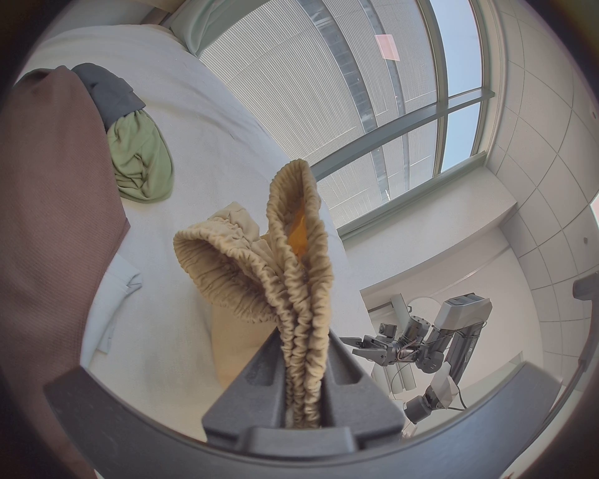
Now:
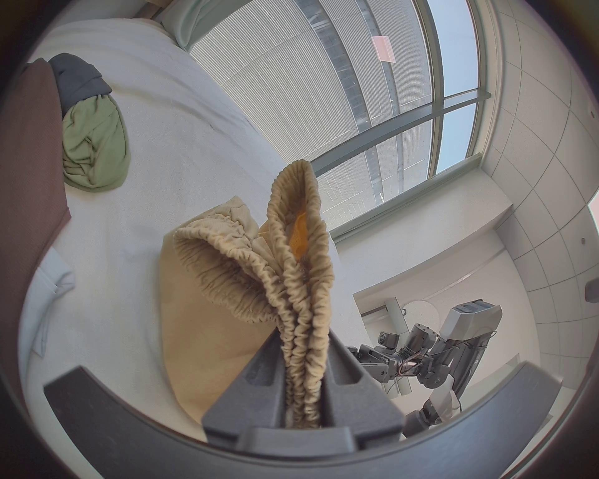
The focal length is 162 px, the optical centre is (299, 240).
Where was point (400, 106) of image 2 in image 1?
[405, 103]
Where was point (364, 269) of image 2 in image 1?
[371, 266]
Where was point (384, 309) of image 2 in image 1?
[390, 306]
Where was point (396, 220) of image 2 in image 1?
[402, 217]
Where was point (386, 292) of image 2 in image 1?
[392, 289]
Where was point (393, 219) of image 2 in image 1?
[399, 216]
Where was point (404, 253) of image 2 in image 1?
[410, 250]
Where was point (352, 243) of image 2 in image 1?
[358, 240]
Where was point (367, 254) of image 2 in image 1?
[374, 251]
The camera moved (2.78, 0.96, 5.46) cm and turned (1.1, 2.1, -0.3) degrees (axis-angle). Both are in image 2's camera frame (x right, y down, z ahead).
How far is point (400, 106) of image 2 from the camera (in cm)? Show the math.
In image 1: (405, 103)
Lens distortion: too large to triangulate
Depth ≈ 103.5 cm
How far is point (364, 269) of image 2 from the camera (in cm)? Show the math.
In image 1: (371, 266)
Lens distortion: small
Corrected for the turn = (371, 266) rotated by (-1.1, -2.1, 0.3) degrees = (364, 269)
Shift in x = 364 − 364 = 0 px, too small to triangulate
Depth ≈ 192.4 cm
